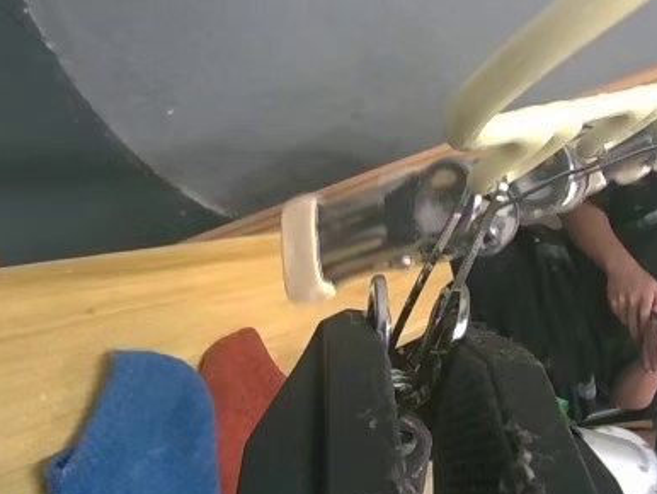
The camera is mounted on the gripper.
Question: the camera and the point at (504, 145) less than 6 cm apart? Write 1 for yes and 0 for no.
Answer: 0

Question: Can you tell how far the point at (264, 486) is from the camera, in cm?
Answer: 6.4 cm

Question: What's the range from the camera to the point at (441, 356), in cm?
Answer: 8.9 cm

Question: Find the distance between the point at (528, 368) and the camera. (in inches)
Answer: 3.1 in

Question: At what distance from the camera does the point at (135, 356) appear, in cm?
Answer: 30.2 cm

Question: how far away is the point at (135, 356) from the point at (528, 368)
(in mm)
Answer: 251 mm

